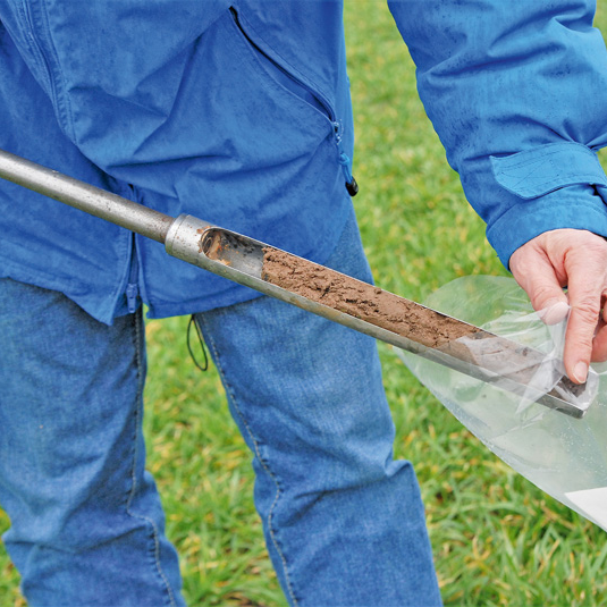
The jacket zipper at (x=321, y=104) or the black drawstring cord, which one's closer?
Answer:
the jacket zipper
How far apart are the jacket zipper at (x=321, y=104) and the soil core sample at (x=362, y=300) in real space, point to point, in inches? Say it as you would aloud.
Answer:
seven inches
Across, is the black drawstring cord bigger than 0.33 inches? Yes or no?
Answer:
yes
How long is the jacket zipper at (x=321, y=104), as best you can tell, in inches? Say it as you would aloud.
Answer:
seven inches
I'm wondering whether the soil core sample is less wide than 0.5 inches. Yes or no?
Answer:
no
